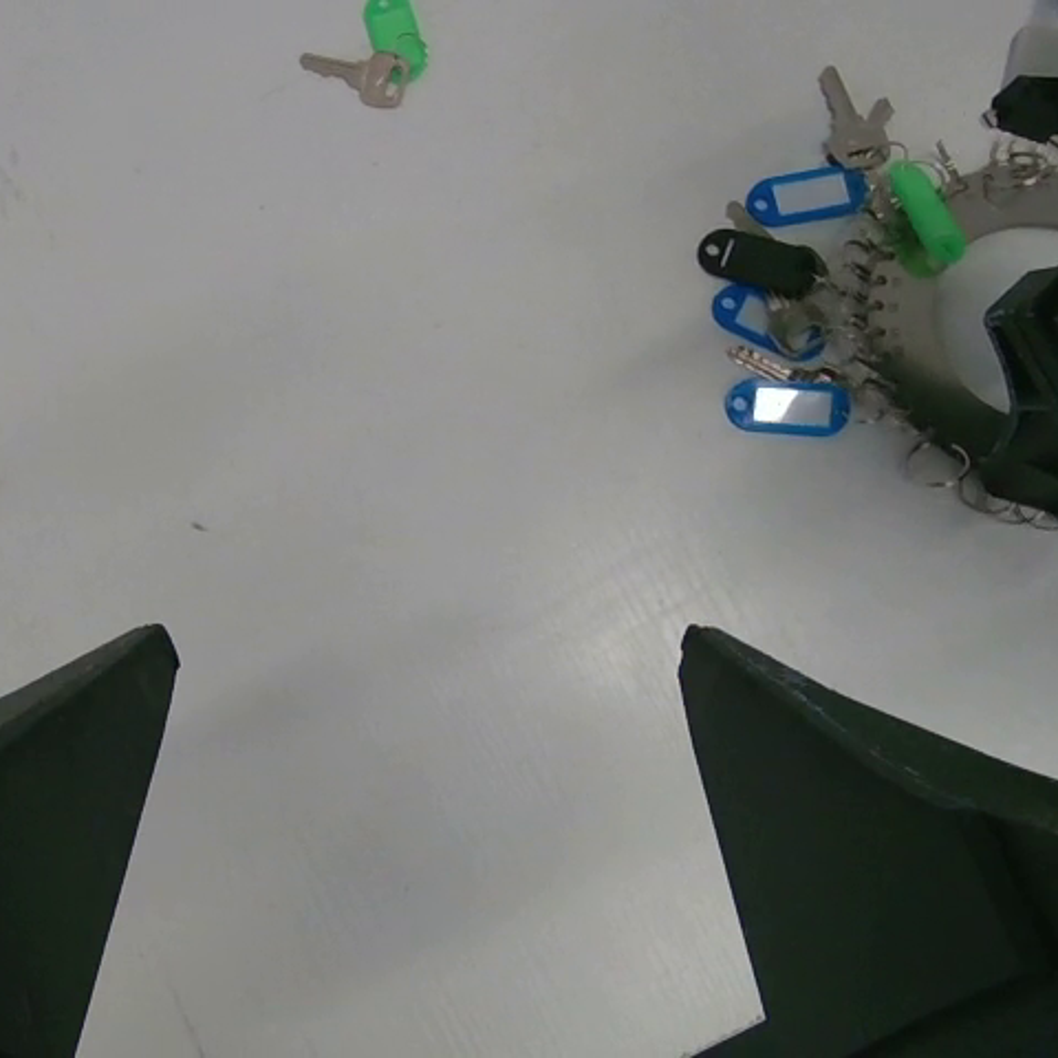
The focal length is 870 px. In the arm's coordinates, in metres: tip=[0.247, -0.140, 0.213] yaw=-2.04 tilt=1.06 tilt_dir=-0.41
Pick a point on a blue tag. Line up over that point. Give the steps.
Blue tag: pixel (827, 192)
Where the gripper would land: (479, 671)
Gap right in the picture ≈ 0.151 m
Gap up in the picture ≈ 0.202 m
Picture right, in the arm's axes = (cos(yaw), sin(yaw)) = (cos(-2.04), sin(-2.04)) = (-0.452, -0.892)
Picture up, in the arm's axes = (-sin(yaw), cos(yaw)) = (0.892, -0.452)
Move = gap right × picture right + gap up × picture up = 0.151 × (-0.452, -0.892) + 0.202 × (0.892, -0.452) = (0.112, -0.226) m
Goal = tip + move = (0.247, -0.140) + (0.112, -0.226) = (0.359, -0.366) m
Distance to move = √(0.112² + (-0.226)²) = 0.252 m
Lined up already (within 0.02 m)? 0.252 ≥ 0.02, so no
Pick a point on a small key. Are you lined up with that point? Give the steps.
Small key: pixel (860, 144)
Where the gripper would land: (479, 671)
Gap right in the picture ≈ 0.166 m
Gap up in the picture ≈ 0.223 m
Picture right, in the arm's axes = (cos(yaw), sin(yaw)) = (cos(-2.04), sin(-2.04)) = (-0.452, -0.892)
Picture up, in the arm's axes = (-sin(yaw), cos(yaw)) = (0.892, -0.452)
Move = gap right × picture right + gap up × picture up = 0.166 × (-0.452, -0.892) + 0.223 × (0.892, -0.452) = (0.124, -0.249) m
Goal = tip + move = (0.247, -0.140) + (0.124, -0.249) = (0.371, -0.389) m
Distance to move = √(0.124² + (-0.249)²) = 0.278 m
Lined up (within 0.02 m)? 0.278 ≥ 0.02, so no
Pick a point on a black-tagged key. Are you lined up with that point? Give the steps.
Black-tagged key: pixel (787, 270)
Where the gripper would land: (479, 671)
Gap right in the picture ≈ 0.131 m
Gap up in the picture ≈ 0.165 m
Picture right, in the arm's axes = (cos(yaw), sin(yaw)) = (cos(-2.04), sin(-2.04)) = (-0.452, -0.892)
Picture up, in the arm's axes = (-sin(yaw), cos(yaw)) = (0.892, -0.452)
Move = gap right × picture right + gap up × picture up = 0.131 × (-0.452, -0.892) + 0.165 × (0.892, -0.452) = (0.088, -0.191) m
Goal = tip + move = (0.247, -0.140) + (0.088, -0.191) = (0.335, -0.331) m
Distance to move = √(0.088² + (-0.191)²) = 0.210 m
Lined up (within 0.02 m)? 0.210 ≥ 0.02, so no
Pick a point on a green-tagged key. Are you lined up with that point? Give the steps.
Green-tagged key: pixel (406, 42)
Where the gripper would land: (479, 671)
Gap right in the picture ≈ -0.031 m
Gap up in the picture ≈ 0.282 m
Picture right, in the arm's axes = (cos(yaw), sin(yaw)) = (cos(-2.04), sin(-2.04)) = (-0.452, -0.892)
Picture up, in the arm's axes = (-sin(yaw), cos(yaw)) = (0.892, -0.452)
Move = gap right × picture right + gap up × picture up = -0.031 × (-0.452, -0.892) + 0.282 × (0.892, -0.452) = (0.266, -0.100) m
Goal = tip + move = (0.247, -0.140) + (0.266, -0.100) = (0.513, -0.240) m
Distance to move = √(0.266² + (-0.100)²) = 0.284 m
Lined up (within 0.02 m)? 0.284 ≥ 0.02, so no
